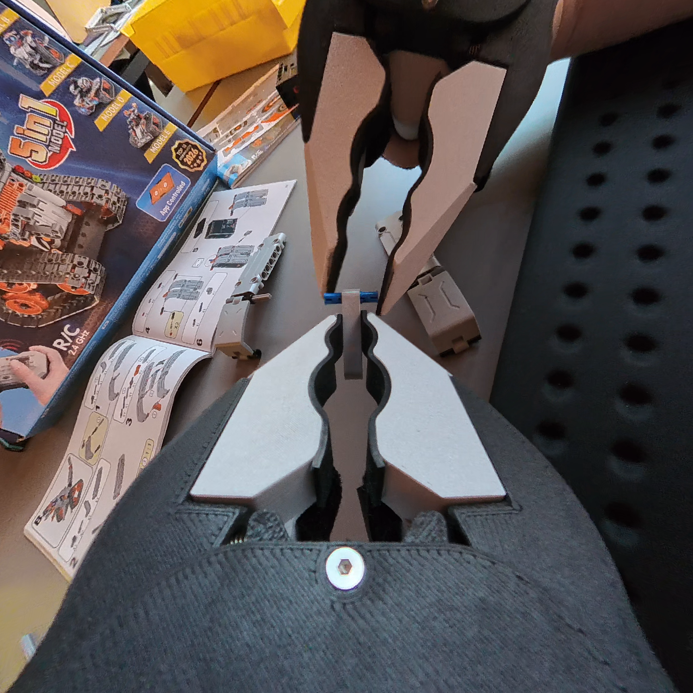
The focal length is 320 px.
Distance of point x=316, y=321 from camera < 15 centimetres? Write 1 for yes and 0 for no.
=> 0
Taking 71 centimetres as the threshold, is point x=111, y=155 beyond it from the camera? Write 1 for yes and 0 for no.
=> 0
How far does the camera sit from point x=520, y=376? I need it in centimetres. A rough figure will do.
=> 14 centimetres
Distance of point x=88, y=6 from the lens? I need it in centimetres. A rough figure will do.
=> 140 centimetres
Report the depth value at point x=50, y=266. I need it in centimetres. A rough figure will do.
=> 28 centimetres
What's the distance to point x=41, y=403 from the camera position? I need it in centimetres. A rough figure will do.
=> 28 centimetres
